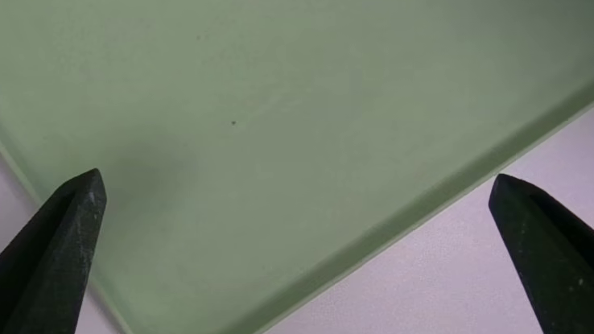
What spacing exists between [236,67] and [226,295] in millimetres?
105

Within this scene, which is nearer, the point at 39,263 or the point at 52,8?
the point at 39,263

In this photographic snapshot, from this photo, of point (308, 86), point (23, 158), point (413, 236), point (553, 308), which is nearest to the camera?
point (553, 308)

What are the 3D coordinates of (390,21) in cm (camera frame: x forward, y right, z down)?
(25.8, 4.4, -6.9)

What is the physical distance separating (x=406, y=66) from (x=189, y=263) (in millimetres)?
141

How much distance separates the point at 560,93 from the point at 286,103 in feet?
0.500

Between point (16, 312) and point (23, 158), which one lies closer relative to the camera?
point (16, 312)

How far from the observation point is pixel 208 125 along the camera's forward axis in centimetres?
23.3

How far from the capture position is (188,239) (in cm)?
23.2

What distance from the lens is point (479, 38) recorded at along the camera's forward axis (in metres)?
0.273

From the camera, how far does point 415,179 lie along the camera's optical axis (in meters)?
0.265

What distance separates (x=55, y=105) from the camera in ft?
0.699

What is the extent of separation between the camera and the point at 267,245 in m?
0.243

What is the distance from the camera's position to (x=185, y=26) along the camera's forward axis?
0.229 meters

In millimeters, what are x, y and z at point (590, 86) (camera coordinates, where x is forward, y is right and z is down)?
(295, 157, -43)

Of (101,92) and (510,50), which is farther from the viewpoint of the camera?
(510,50)

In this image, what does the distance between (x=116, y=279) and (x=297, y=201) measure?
0.296 feet

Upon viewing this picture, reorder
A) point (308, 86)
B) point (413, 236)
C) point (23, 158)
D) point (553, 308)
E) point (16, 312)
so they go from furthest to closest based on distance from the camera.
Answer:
point (413, 236) → point (308, 86) → point (23, 158) → point (553, 308) → point (16, 312)

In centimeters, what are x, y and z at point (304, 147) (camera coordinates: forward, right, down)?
(24.7, 0.3, -0.9)

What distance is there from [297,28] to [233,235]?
0.100 meters

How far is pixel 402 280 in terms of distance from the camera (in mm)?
267

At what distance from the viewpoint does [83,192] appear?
0.353 ft

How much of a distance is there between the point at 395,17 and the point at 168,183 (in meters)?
0.134
